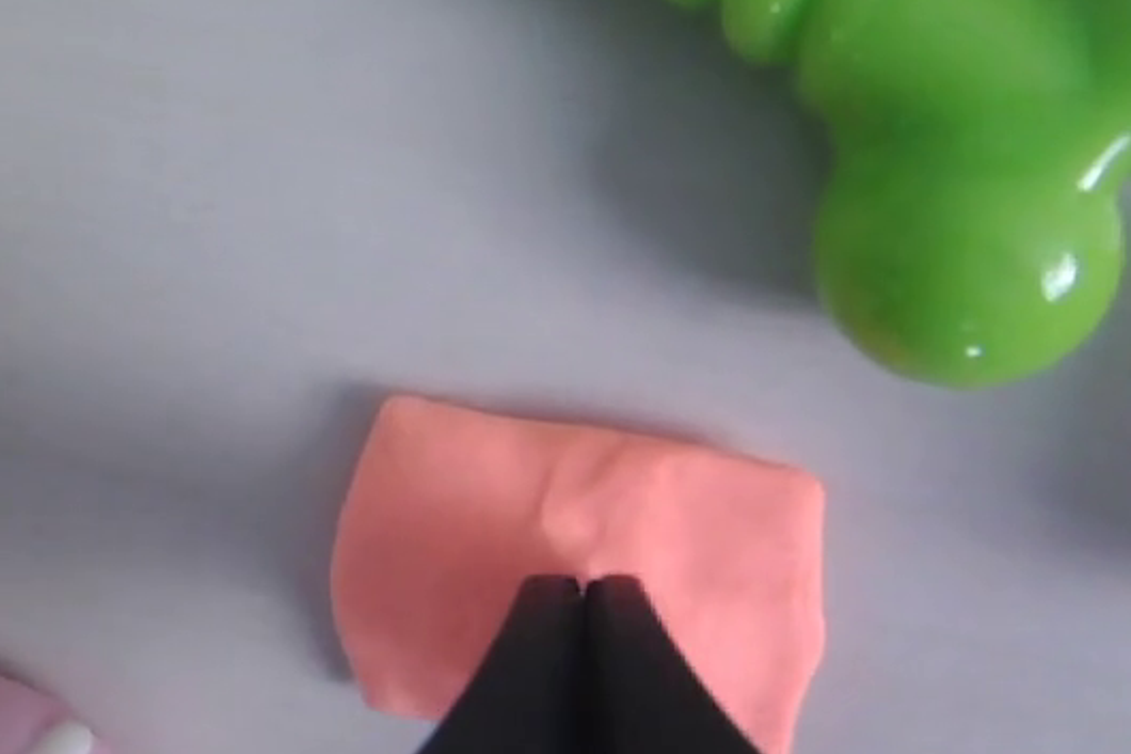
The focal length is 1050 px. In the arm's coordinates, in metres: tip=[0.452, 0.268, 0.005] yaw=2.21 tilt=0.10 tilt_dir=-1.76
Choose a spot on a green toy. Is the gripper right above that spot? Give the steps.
Green toy: at (920, 107)
Where the gripper would land: (592, 559)
Error right in the image ≈ 0.031 m
Error up in the image ≈ 0.062 m
Image right, in the arm's axes = (cos(yaw), sin(yaw)) = (cos(2.21), sin(2.21)) = (-0.597, 0.803)
Image up, in the arm's axes = (-sin(yaw), cos(yaw)) = (-0.803, -0.597)
Move = error right * image right + error up * image up = 0.031 * (-0.597, 0.803) + 0.062 * (-0.803, -0.597) = (-0.068, -0.012) m
New position = tip + move = (0.452, 0.268) + (-0.068, -0.012) = (0.384, 0.256) m
Length of the move = sqrt((-0.068)^2 + (-0.012)^2) = 0.069 m
Lined up (within 0.02 m)? 0.069 >= 0.02, so no
